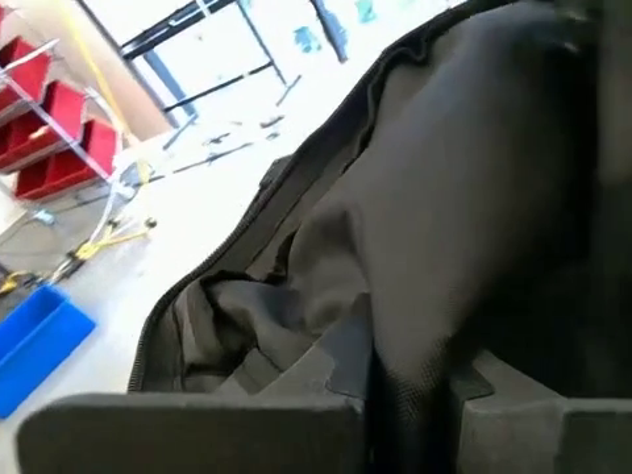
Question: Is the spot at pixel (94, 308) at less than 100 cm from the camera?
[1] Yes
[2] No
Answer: 2

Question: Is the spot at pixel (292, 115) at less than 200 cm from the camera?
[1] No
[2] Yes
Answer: 1

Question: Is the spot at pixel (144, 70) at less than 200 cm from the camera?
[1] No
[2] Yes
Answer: 1

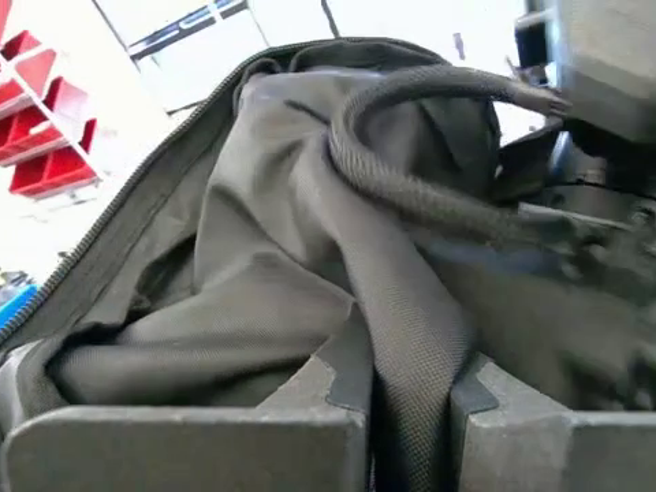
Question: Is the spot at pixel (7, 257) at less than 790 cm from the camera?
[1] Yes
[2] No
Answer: 1

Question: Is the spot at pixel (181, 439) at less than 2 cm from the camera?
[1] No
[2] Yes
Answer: 1

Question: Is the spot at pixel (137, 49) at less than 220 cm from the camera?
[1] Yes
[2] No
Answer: 2

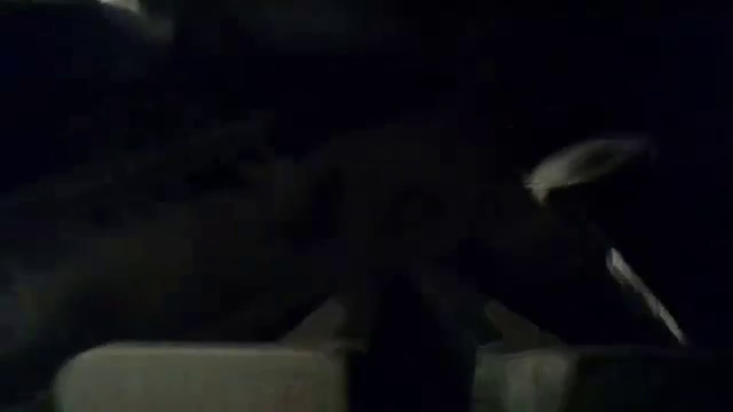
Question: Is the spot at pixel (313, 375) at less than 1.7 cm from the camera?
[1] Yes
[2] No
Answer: 2

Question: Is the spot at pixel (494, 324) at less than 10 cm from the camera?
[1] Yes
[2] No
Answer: 1

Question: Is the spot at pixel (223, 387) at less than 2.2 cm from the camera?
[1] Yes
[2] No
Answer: 2

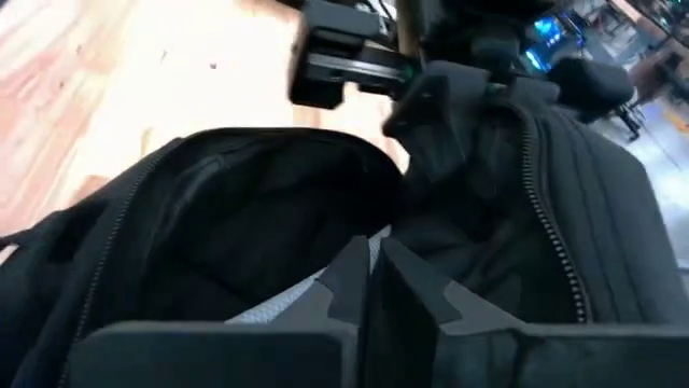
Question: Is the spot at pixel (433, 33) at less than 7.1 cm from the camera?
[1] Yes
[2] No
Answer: 2

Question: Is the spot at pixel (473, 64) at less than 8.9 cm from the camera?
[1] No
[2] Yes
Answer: 1

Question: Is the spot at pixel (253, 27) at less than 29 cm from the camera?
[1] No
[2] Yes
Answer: 1

